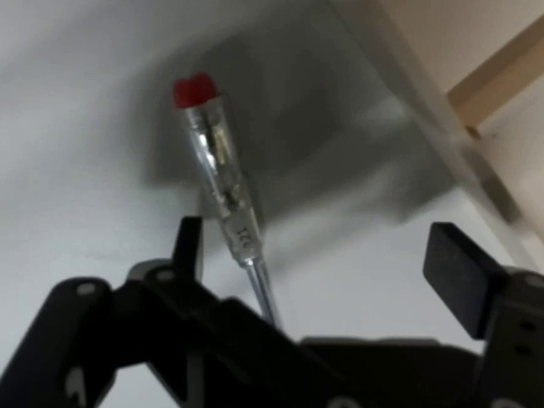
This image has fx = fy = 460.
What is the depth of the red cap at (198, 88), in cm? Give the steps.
True size ≈ 1.5 cm
Edge pixels: (174, 98), (214, 83)
Apparent size = sqrt((214 - 174)^2 + (98 - 83)^2) = 43 px
Distance = focal length * true size / apparent size = 460 * 1.5 / 43 = 16.0 cm
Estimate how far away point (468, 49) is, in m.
0.166
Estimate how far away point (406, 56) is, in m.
0.163
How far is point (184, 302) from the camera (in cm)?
10.5
